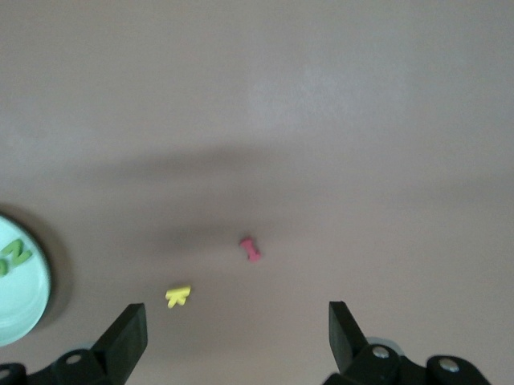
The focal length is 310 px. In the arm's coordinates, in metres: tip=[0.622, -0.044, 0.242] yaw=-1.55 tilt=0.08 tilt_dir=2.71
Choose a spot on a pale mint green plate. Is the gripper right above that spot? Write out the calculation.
Pale mint green plate: pixel (26, 282)
Going straight down, the gripper lands at: (254, 203)
Offset right in the picture ~ -0.318 m
Offset up in the picture ~ -0.107 m
Picture right, in the arm's axes = (cos(yaw), sin(yaw)) = (cos(-1.55), sin(-1.55)) = (0.021, -1.000)
Picture up, in the arm's axes = (-sin(yaw), cos(yaw)) = (1.000, 0.021)
Move = offset right * picture right + offset up * picture up = -0.318 * (0.021, -1.000) + (-0.107) * (1.000, 0.021) = (-0.114, 0.316) m
Goal = tip + move = (0.622, -0.044) + (-0.114, 0.316) = (0.508, 0.272) m
Length of the move = sqrt((-0.114)**2 + 0.316**2) = 0.336 m
Lined up (within 0.02 m)? 0.336 >= 0.02, so no
